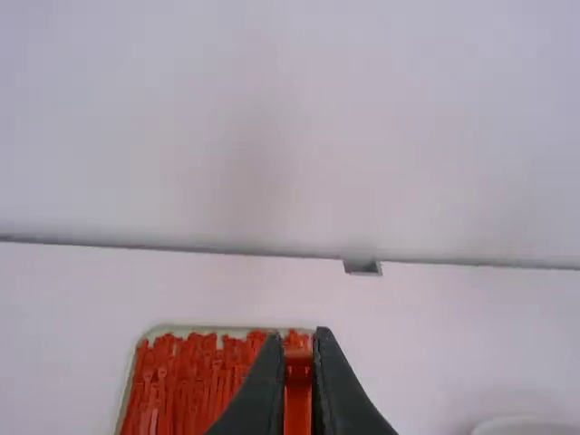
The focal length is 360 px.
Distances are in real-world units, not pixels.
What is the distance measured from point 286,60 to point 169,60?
0.418 feet

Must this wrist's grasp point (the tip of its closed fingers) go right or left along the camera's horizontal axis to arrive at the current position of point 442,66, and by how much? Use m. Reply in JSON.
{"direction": "right", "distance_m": 0.171}

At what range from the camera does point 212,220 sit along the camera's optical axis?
21.57 inches

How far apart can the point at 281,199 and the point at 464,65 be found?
11.55 inches

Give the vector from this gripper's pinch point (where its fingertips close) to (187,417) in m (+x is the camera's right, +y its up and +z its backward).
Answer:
(-0.123, -0.184, -0.295)

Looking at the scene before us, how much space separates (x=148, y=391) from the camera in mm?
402

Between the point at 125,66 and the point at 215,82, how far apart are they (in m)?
0.095

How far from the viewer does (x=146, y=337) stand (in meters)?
0.447

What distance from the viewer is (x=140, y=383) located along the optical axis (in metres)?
0.406

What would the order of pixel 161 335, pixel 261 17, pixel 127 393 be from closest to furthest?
pixel 261 17
pixel 127 393
pixel 161 335

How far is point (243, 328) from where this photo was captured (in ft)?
1.576

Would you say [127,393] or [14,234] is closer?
[127,393]

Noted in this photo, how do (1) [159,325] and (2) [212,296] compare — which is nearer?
(1) [159,325]

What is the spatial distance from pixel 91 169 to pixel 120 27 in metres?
0.195

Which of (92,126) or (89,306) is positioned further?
(89,306)

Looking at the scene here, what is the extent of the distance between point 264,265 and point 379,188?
0.711 ft

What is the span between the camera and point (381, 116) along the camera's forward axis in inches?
17.74

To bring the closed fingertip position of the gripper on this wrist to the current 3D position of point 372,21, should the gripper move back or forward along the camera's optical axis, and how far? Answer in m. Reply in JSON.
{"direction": "forward", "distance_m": 0.277}

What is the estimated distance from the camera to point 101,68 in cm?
37.6

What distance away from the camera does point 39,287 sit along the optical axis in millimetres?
475

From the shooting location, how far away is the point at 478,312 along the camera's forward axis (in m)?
0.581

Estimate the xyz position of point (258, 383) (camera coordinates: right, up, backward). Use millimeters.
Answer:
(-7, -30, -65)

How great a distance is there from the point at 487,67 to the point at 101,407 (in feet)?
1.953

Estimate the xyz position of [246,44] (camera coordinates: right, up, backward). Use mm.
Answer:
(-54, 188, -375)

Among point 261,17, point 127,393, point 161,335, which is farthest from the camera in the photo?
point 161,335

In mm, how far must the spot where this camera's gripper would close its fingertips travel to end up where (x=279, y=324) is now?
425

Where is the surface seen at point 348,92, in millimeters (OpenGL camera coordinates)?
(61, 154, -424)
